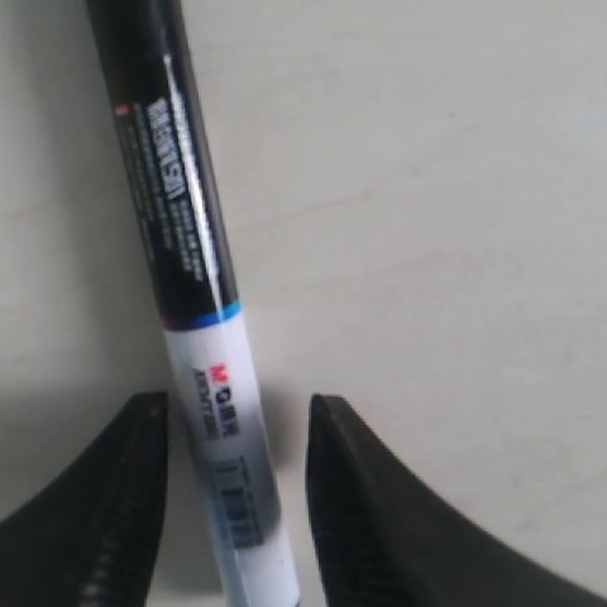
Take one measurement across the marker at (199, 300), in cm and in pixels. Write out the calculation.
True size ≈ 1.4 cm
Edge pixels: (158, 311), (237, 292)
Apparent size = sqrt((237 - 158)^2 + (311 - 292)^2) = 81 px
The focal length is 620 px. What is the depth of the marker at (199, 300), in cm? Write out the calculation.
Distance from the camera = focal length * true size / apparent size = 620 * 1.4 / 81 = 10.7 cm
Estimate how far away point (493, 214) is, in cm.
11.7
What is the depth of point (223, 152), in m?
0.11
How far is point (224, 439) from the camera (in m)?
0.11
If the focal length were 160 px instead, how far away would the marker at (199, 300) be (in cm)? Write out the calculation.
Distance from the camera = focal length * true size / apparent size = 160 * 1.4 / 81 = 2.8 cm
